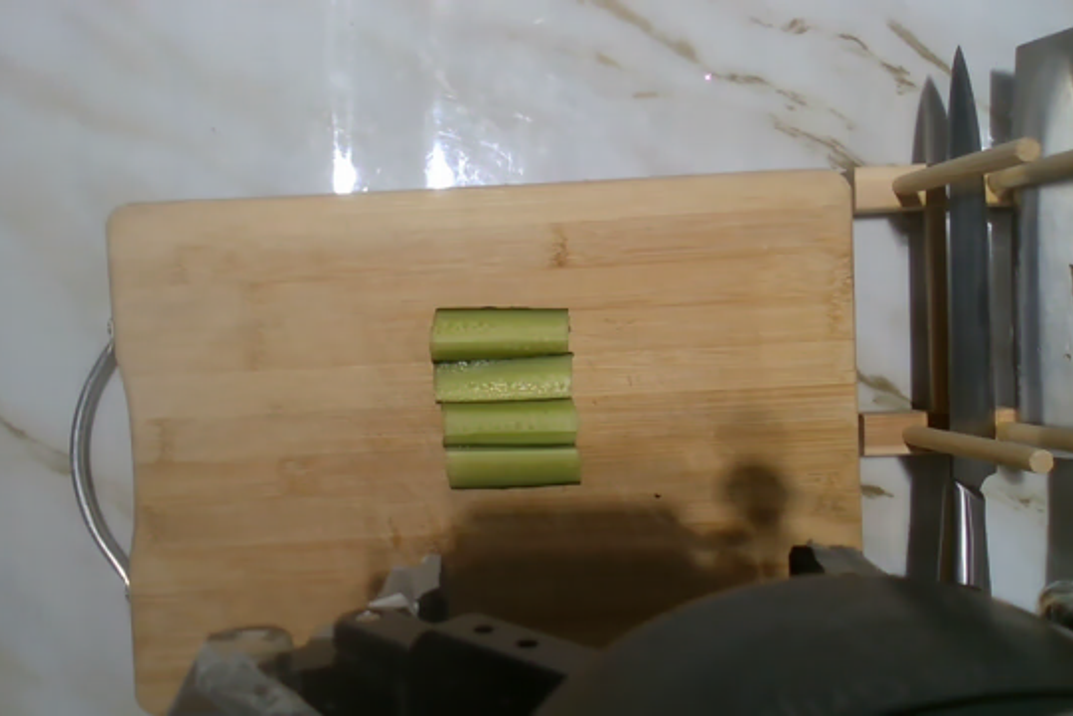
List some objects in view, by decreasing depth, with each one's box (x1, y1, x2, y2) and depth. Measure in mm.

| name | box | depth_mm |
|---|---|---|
| wooden cutting board | [109, 171, 860, 712] | 408 |
| green cucumber piece | [447, 448, 580, 489] | 400 |
| green cucumber piece | [441, 400, 578, 448] | 395 |
| green cucumber piece | [435, 354, 572, 402] | 394 |
| green cucumber piece | [431, 308, 570, 362] | 393 |
| kitchen knife | [948, 48, 996, 591] | 392 |

